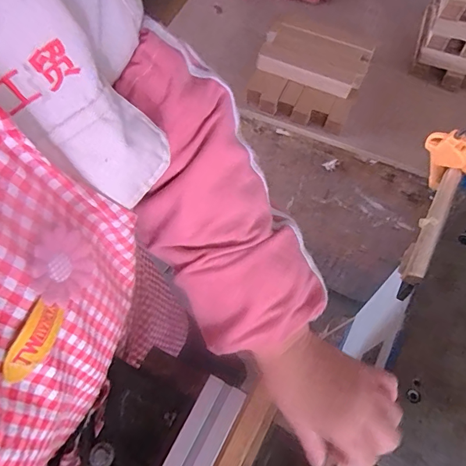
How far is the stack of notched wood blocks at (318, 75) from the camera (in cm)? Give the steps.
Edge pixels: (258, 54), (360, 88)
Actual span ~ 18.0 cm
Apparent span = sqrt((360 - 258)**2 + (88 - 54)**2) = 108 px
Focal length ~ 420 px
Depth = focal length * actual span / apparent span = 420 * 18.0 / 108 = 70.0 cm
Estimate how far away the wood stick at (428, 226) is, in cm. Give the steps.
Edge pixels: (452, 169), (408, 282)
Actual span ~ 15.2 cm
Apparent span = sqrt((452 - 408)**2 + (282 - 169)**2) = 121 px
Depth = focal length * actual span / apparent span = 420 * 15.2 / 121 = 52.8 cm
